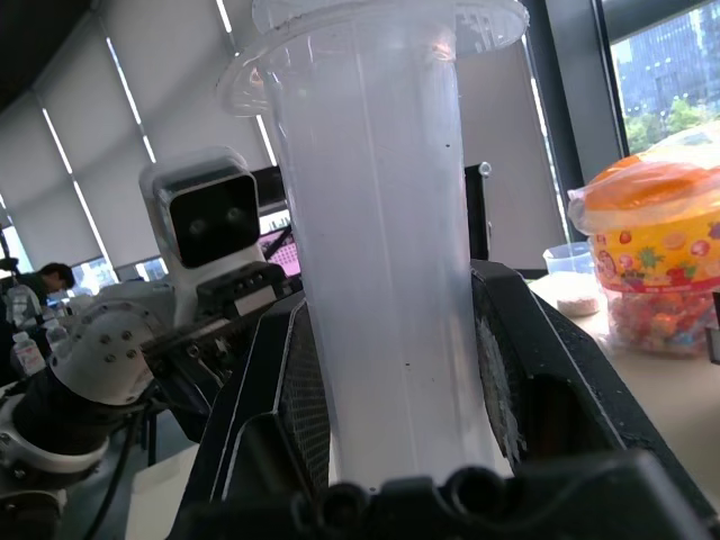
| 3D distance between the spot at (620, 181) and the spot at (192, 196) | 46 centimetres |
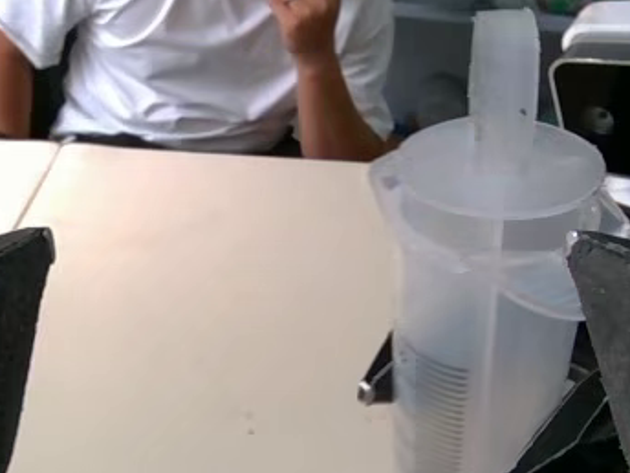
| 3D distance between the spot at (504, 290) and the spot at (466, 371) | 2 centimetres |
